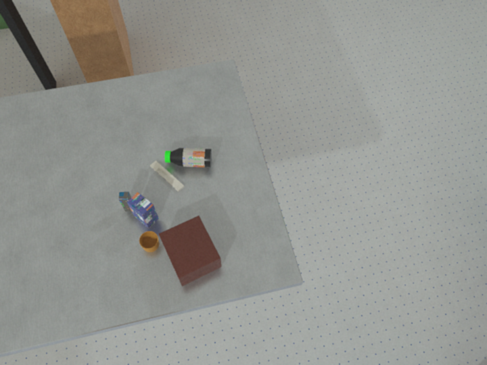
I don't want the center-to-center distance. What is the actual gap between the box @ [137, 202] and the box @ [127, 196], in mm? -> approx. 9 millimetres
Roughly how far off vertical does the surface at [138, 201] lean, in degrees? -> approx. 90°
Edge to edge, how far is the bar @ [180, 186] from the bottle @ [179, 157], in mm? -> approx. 14 millimetres
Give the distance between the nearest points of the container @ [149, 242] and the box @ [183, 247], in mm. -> approx. 6 millimetres
